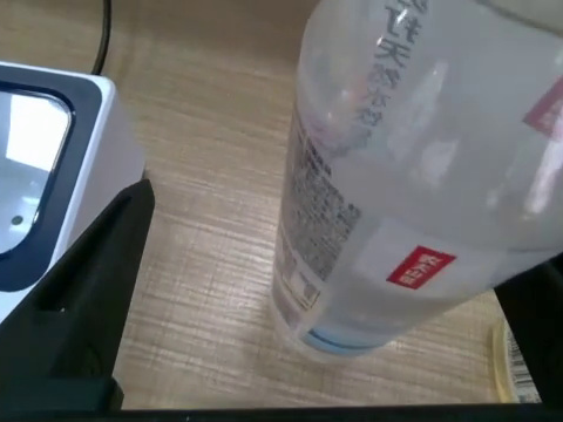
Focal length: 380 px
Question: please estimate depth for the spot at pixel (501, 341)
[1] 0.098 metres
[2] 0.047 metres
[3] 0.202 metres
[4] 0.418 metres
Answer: 3

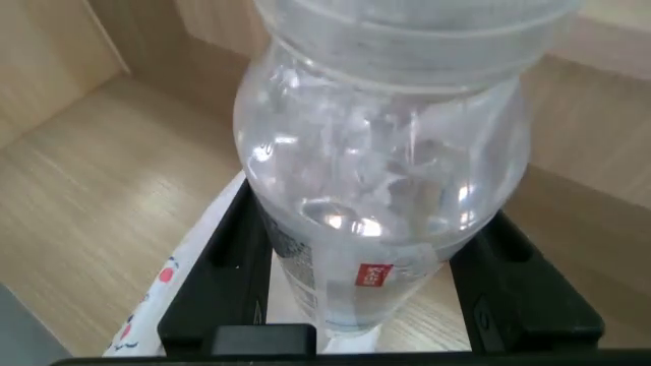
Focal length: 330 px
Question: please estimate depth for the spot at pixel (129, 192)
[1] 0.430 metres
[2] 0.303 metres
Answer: 1

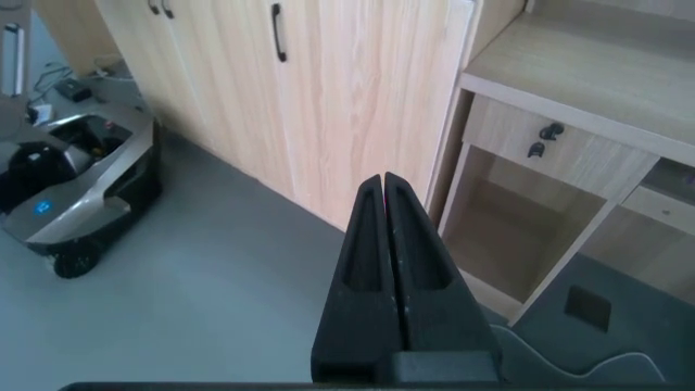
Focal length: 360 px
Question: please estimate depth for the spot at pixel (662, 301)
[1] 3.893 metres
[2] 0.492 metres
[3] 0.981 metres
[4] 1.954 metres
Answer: 3

